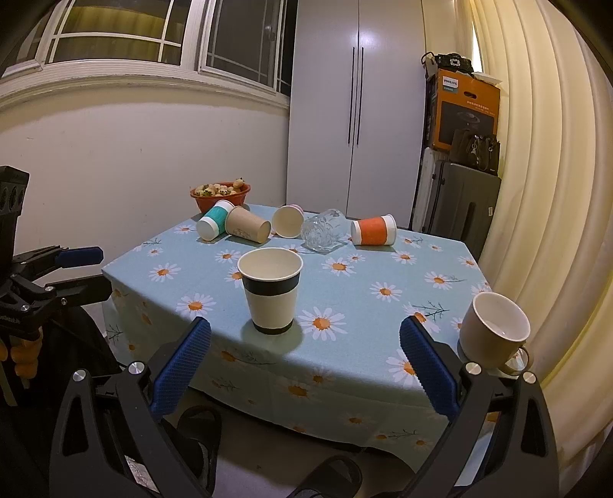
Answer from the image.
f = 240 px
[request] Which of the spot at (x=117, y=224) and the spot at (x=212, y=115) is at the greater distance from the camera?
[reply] The spot at (x=212, y=115), it's more distant.
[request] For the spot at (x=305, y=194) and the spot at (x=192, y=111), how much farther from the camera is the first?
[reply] 41.8 inches.
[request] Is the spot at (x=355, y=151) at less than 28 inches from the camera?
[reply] no
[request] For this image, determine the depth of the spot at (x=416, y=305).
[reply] It's roughly 13.5 inches from the lens.
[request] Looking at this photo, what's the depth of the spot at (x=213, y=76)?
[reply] Somewhere near 31.8 inches.
